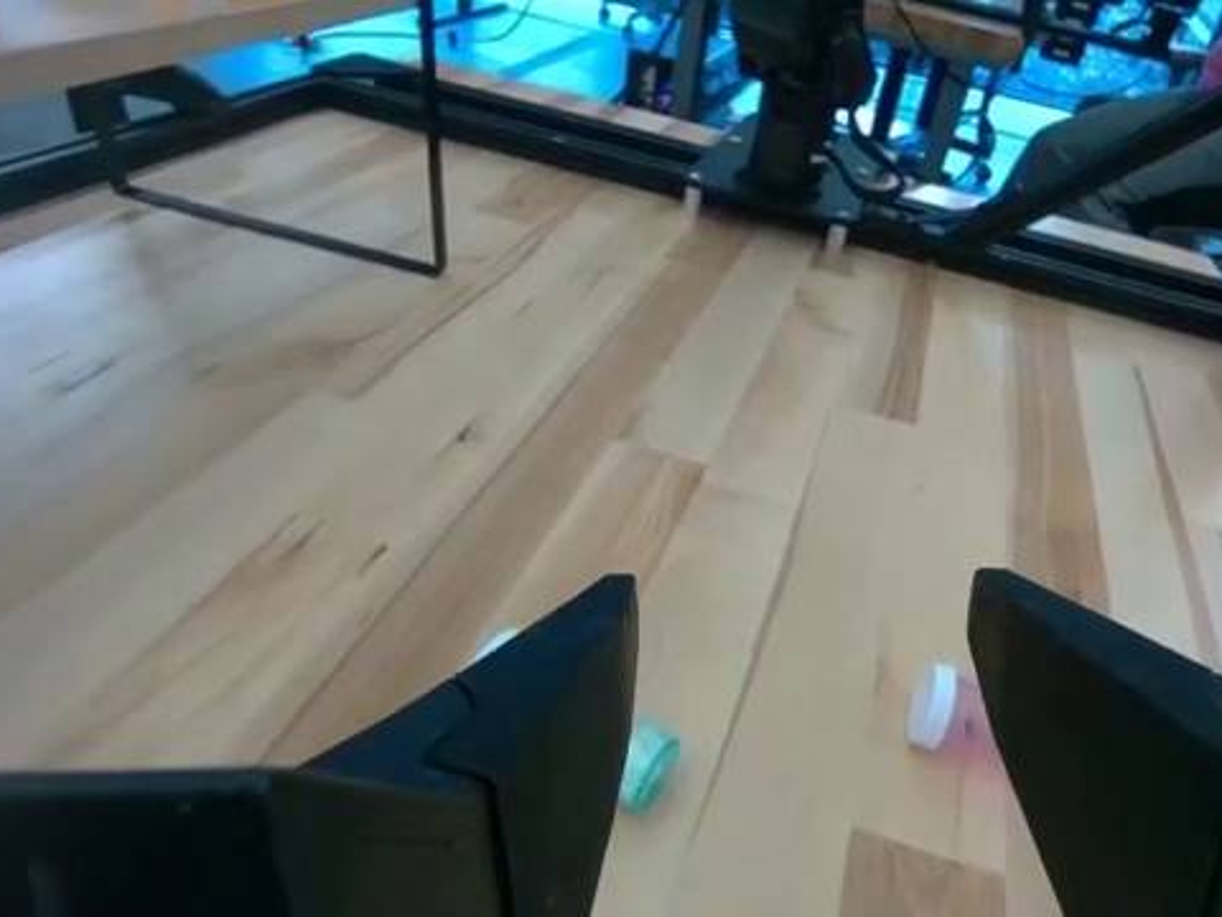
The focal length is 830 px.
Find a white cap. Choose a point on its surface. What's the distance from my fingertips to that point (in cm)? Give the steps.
Where the fingertips would meet: at (805, 610), depth ≈ 11.0 cm
White cap: at (938, 686), depth ≈ 25.9 cm
Forward = object depth - fingertip depth = 25.9 - 11.0 = 14.9 cm
Right of the fingertips ≈ 5.6 cm
Down from the fingertips ≈ 5.0 cm
Distance = sqrt(forward^2 + right^2 + down^2) = sqrt(14.9^2 + 5.6^2 + 5.0^2) = 16.7 cm
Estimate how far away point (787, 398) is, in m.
0.419
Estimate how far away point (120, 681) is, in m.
0.238
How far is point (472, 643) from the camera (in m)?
0.271
